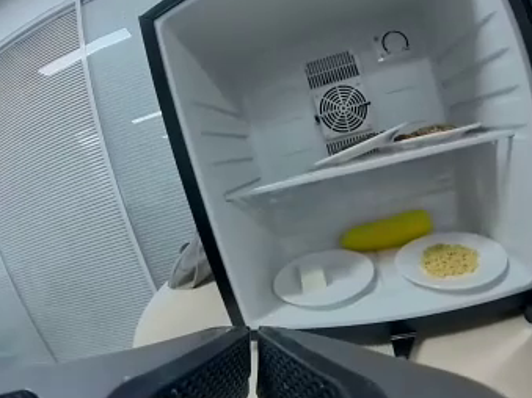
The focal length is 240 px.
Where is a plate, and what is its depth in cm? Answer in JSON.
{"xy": [350, 270], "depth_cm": 34.0}
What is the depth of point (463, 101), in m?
0.25
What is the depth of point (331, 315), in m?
0.27
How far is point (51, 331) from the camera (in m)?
1.34
